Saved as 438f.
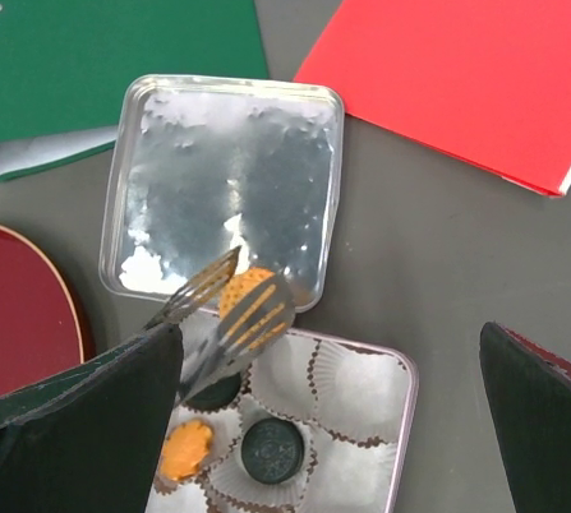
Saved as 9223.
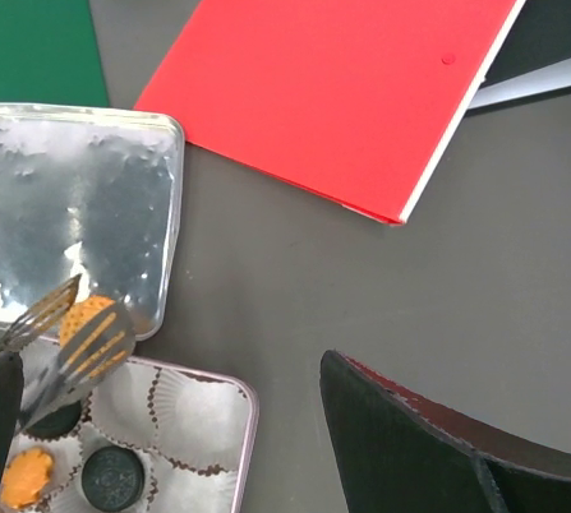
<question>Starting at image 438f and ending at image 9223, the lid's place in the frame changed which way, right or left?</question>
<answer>Left.</answer>
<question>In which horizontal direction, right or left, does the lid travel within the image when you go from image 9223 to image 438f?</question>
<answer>Right.</answer>
